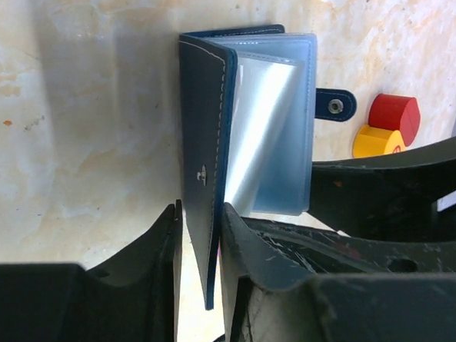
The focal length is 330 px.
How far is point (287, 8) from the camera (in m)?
0.214
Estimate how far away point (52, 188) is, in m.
0.147
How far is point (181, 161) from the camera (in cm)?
19.2
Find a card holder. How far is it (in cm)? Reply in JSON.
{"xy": [250, 106], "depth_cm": 15.2}
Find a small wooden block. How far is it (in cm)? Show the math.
Pixel: (377, 142)
Edges: (353, 142), (402, 138)
Span in pixels = √((402 - 353)² + (142 - 138)²) = 49 px
Physical span ≈ 4.8 cm
Depth = focal length · physical span / span in pixels = 330 · 4.8 / 49 = 32.3 cm
